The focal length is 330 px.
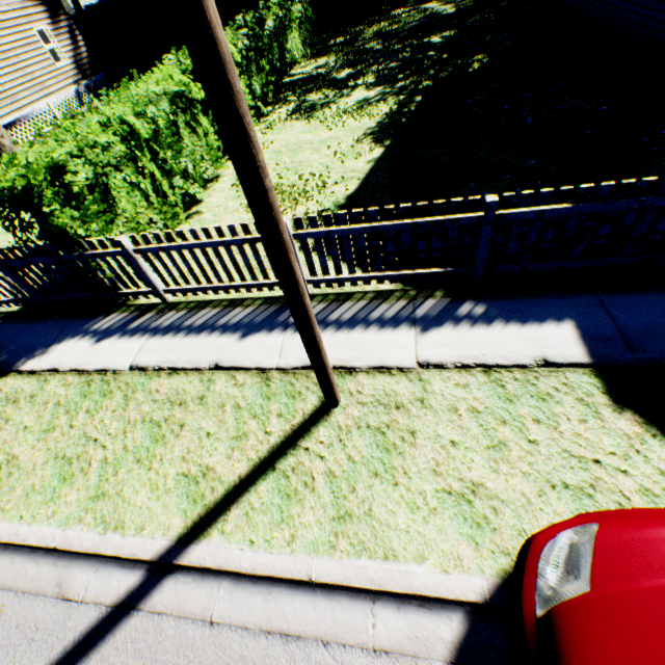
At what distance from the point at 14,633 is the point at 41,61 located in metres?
24.6

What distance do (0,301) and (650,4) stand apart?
651 inches

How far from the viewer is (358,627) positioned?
2.61 meters

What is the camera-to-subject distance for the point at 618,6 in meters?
9.69

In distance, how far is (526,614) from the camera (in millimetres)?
1979

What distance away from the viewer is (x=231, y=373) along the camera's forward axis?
14.3 feet

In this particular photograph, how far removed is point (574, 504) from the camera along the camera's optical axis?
9.09 feet

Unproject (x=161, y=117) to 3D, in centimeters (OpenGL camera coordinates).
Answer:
(-349, 438, -678)

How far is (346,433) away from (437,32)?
2001 cm

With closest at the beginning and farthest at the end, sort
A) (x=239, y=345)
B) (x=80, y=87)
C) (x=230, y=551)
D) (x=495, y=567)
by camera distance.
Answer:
(x=495, y=567) < (x=230, y=551) < (x=239, y=345) < (x=80, y=87)

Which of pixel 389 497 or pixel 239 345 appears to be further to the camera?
pixel 239 345

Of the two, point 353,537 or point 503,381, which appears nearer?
point 353,537

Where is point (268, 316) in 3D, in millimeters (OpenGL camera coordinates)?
(-950, 239, -4941)

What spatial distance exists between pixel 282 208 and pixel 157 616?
6.79 meters

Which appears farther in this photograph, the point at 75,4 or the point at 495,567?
the point at 75,4

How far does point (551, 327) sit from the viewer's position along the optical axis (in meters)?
3.94

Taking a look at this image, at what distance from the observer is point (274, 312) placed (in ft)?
16.3

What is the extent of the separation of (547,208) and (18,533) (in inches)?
265

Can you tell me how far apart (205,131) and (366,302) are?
22.3ft

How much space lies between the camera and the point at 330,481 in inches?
128

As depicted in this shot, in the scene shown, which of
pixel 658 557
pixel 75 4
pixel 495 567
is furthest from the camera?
pixel 75 4

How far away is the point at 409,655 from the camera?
8.05 ft

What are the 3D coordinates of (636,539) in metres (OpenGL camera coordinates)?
(1.69, -1.15, -1.85)
